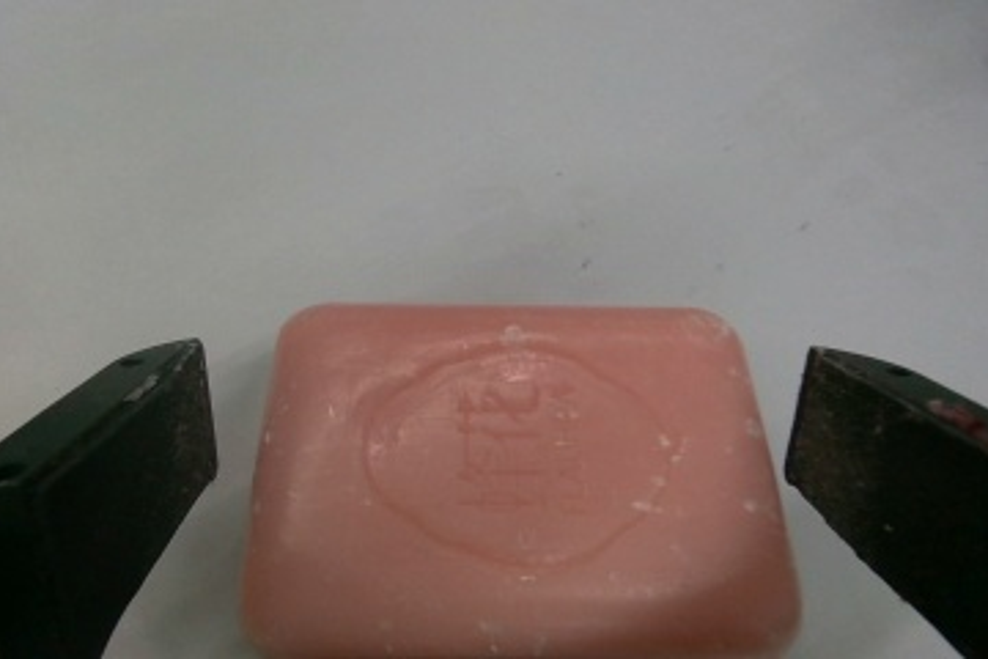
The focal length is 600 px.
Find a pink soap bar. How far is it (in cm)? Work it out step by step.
Location: (517, 498)
Edges: (256, 481), (775, 481)
Size in pixels = 775 - 256 = 519 px
True size ≈ 7.4 cm
Distance = focal length * true size / size in pixels = 600 * 7.4 / 519 = 8.6 cm
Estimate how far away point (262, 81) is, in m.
0.156
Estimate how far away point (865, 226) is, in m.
0.140
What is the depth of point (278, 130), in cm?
14.8
